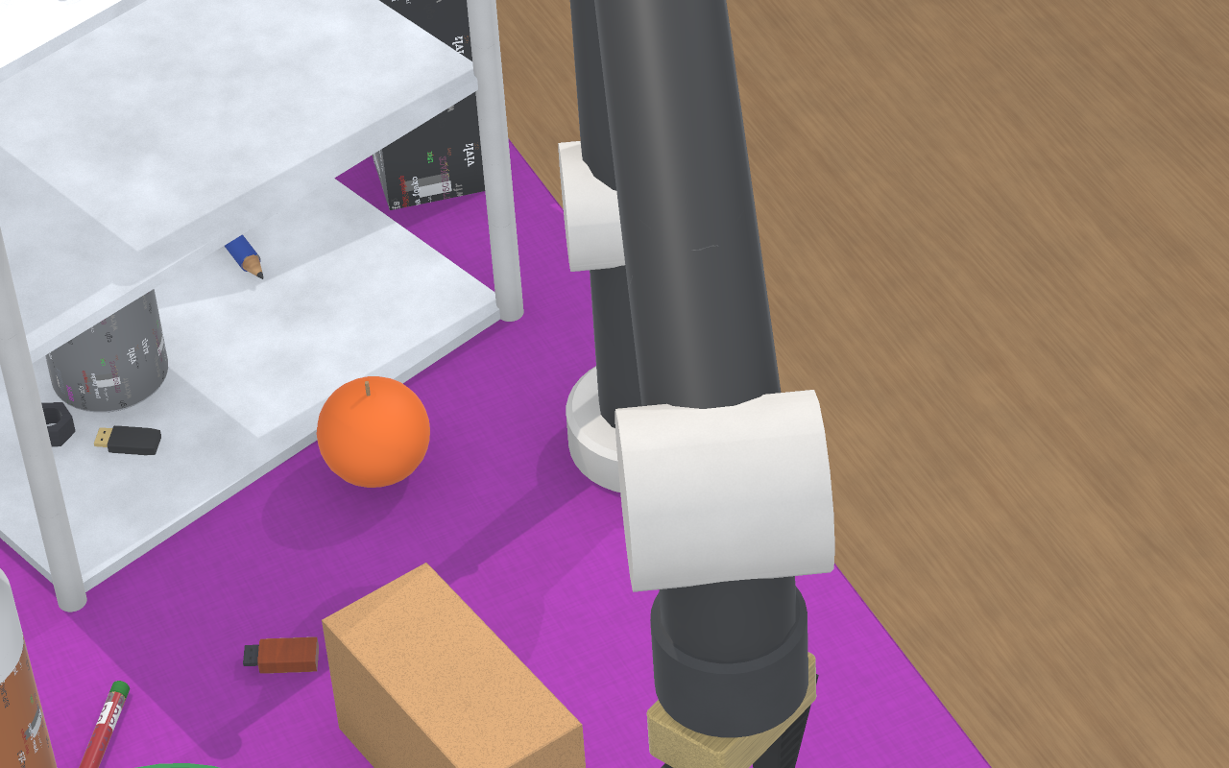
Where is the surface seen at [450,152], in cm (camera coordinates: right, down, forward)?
(-10.8, -15.3, 220.5)

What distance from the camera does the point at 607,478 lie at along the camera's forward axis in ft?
6.63

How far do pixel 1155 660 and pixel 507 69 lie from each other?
3.469ft

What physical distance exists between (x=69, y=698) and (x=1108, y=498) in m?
1.43

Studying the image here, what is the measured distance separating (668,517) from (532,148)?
2245mm

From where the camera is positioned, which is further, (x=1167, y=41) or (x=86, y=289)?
(x=1167, y=41)

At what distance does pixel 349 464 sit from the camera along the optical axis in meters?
2.01

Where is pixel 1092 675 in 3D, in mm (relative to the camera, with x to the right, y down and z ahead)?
(424, 259, 2971)

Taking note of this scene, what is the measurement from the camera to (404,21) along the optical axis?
205.1 centimetres

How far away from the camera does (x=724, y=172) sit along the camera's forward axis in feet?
4.54

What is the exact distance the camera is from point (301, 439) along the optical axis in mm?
2064

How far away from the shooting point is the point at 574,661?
1934mm

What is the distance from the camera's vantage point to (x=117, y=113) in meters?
2.00

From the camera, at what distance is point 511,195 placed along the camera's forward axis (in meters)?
2.08

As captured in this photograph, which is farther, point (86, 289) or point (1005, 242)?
point (1005, 242)

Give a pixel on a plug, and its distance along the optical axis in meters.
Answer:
[283,655], 1.934 meters

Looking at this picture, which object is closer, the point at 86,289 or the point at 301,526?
the point at 86,289

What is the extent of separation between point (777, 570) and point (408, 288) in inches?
34.07
